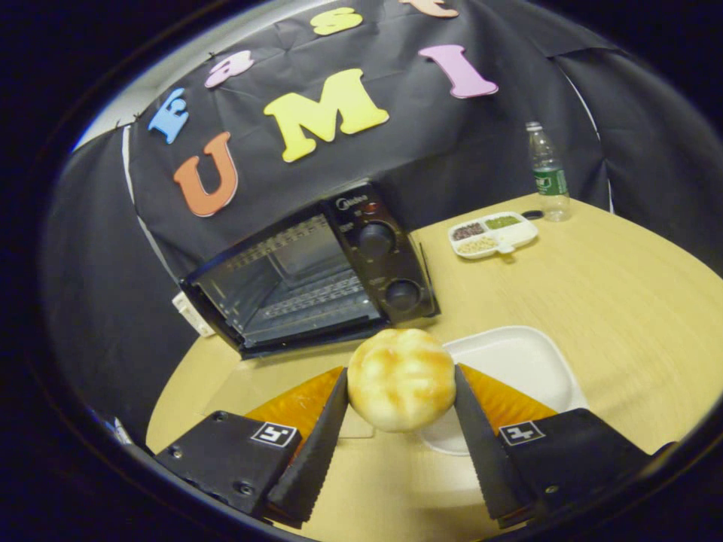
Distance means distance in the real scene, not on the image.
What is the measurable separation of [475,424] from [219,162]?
99.3 cm

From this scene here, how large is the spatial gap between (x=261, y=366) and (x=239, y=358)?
0.092 m

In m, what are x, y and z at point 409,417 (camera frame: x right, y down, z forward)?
(0.021, 0.084, 0.098)

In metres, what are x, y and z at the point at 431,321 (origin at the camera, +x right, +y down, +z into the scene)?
(0.089, 0.074, 0.294)

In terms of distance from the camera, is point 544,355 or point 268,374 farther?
point 268,374

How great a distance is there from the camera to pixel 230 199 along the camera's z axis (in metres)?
0.741

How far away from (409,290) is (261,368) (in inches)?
11.26

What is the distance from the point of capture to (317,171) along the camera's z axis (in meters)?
0.679

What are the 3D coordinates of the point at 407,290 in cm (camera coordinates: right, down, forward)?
(5.3, 2.6, 26.9)

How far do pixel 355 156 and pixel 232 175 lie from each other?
45.1cm

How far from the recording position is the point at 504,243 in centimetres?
34.6

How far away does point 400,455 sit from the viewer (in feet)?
0.473

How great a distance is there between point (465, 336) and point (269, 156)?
2.607ft

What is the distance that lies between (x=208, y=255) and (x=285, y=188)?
47.9 centimetres

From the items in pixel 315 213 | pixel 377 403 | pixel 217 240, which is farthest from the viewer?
pixel 217 240

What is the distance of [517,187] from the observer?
0.602 m

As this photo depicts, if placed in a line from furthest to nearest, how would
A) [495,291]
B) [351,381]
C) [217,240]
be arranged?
[217,240] → [495,291] → [351,381]

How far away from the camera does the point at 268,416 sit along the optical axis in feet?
0.269

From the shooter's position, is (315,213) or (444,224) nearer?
(315,213)

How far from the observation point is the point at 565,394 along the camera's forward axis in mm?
113

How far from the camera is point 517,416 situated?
65 millimetres

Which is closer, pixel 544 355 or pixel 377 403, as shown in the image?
pixel 377 403

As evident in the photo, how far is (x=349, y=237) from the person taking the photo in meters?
0.245
